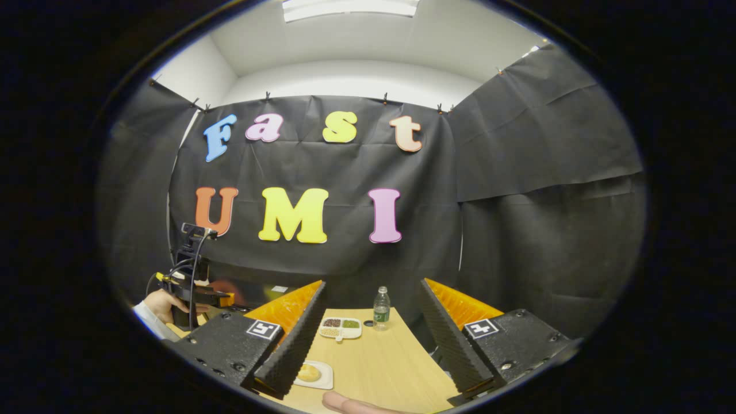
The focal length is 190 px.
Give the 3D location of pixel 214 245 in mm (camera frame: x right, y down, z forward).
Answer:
(-850, 219, 715)

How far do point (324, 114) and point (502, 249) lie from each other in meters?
1.256

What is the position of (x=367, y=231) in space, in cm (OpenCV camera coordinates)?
(-1.0, 11.5, 89.2)

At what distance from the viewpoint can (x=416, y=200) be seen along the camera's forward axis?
0.955m

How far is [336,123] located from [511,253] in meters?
1.177

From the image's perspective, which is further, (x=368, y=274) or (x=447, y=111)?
(x=447, y=111)

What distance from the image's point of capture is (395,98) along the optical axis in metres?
1.077

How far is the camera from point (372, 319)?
67.0 cm

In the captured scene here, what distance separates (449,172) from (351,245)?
72.5cm

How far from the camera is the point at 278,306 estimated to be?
95mm

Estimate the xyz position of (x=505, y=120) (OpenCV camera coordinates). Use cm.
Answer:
(64.2, -48.3, 57.9)

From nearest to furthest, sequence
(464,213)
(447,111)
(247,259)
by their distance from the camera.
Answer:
1. (247,259)
2. (464,213)
3. (447,111)

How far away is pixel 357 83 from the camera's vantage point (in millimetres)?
1078

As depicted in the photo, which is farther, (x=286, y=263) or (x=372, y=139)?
(x=372, y=139)

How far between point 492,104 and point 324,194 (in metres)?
1.067

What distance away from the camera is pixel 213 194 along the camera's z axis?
74.3 centimetres

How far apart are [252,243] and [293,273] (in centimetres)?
28.0

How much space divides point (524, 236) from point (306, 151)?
113.1cm

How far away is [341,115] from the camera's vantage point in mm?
978

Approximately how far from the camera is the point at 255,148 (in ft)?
2.817

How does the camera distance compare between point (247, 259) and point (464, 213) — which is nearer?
point (247, 259)

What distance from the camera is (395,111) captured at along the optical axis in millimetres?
1058

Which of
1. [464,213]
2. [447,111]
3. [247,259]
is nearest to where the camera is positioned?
[247,259]
